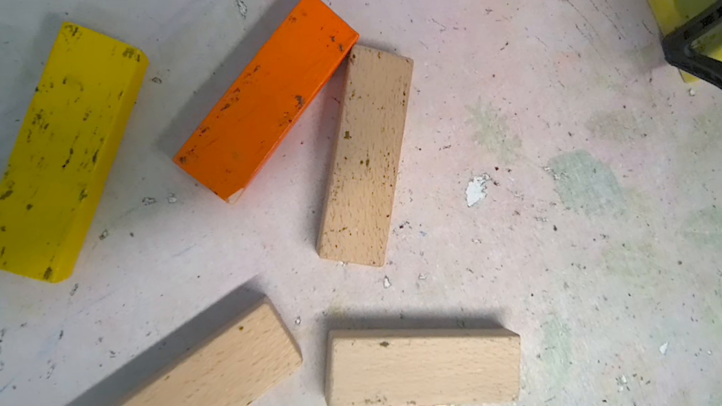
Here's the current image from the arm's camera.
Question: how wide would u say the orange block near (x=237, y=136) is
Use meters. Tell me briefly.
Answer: I'd estimate 0.029 meters.

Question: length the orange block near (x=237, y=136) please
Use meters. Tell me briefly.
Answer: About 0.086 meters.

